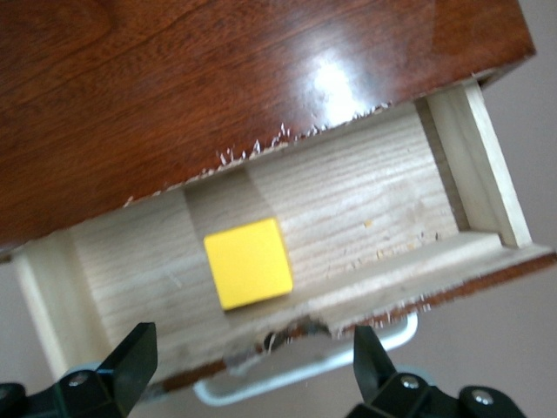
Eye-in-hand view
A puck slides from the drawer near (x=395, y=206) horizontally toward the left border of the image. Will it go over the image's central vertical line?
yes
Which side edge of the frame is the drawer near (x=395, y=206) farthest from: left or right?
left
